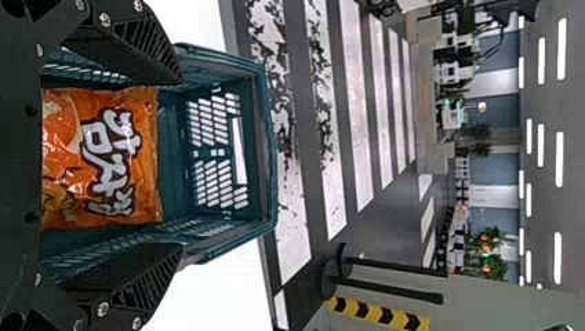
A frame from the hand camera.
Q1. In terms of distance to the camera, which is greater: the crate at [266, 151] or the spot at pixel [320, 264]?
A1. The spot at pixel [320, 264] is more distant.

